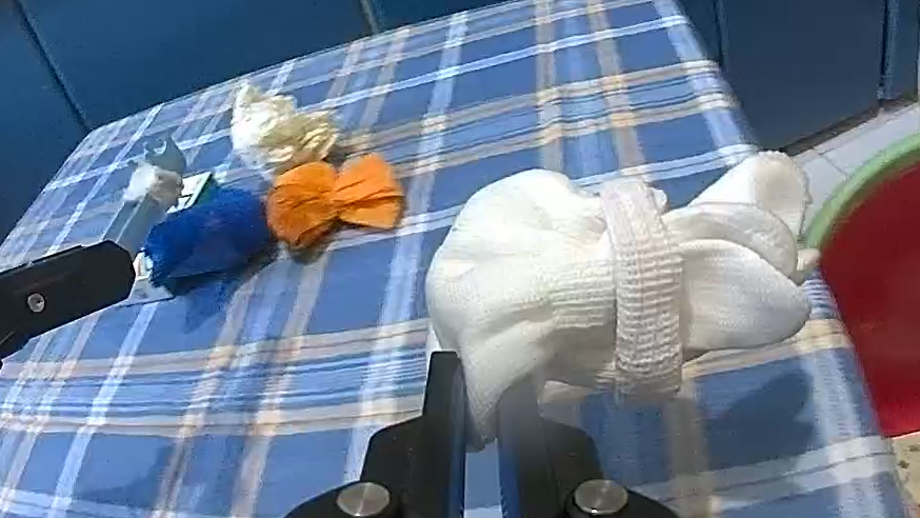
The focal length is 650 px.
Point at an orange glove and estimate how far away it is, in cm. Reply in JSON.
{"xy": [318, 196], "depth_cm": 33.6}
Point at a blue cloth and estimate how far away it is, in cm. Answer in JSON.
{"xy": [137, 423], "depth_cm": 26.4}
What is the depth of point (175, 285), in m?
0.340
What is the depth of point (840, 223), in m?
0.285
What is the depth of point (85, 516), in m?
0.229
